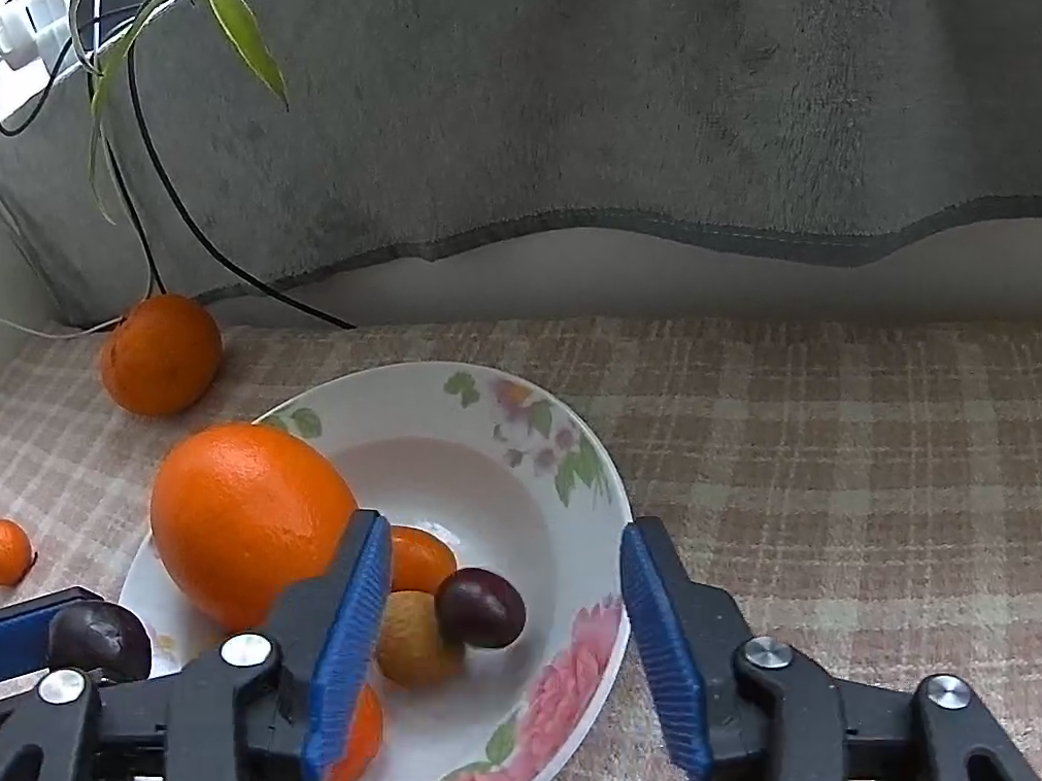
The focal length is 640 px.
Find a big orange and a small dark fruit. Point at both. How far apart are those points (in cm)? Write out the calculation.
Big orange: at (251, 511), depth ≈ 16.4 cm
Small dark fruit: at (481, 609), depth ≈ 15.5 cm
Difference in the image plane ≈ 6.8 cm
Depth difference = 16.4 − 15.5 = 0.9 cm
Distance = √(difference in the image plane² + depth difference²) = √(6.8² + 0.9²) = 6.9 cm
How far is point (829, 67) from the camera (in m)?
0.155
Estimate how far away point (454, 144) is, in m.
0.258
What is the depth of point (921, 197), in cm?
16.6
